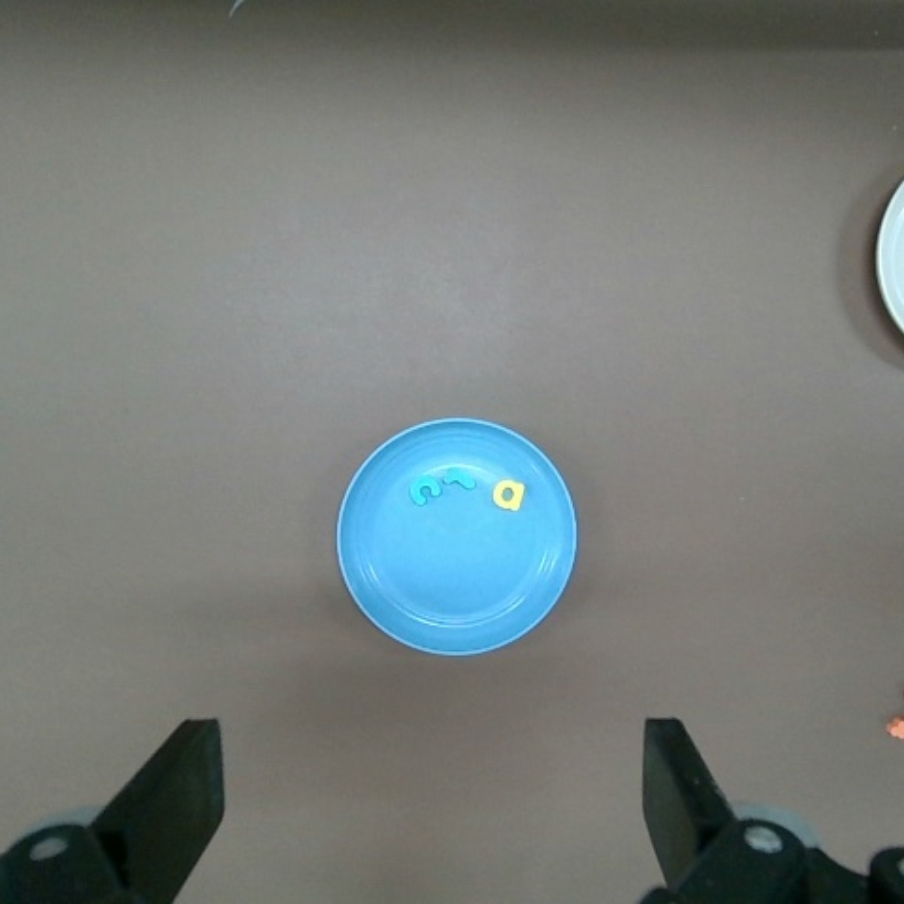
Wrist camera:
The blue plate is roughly 197 mm across.
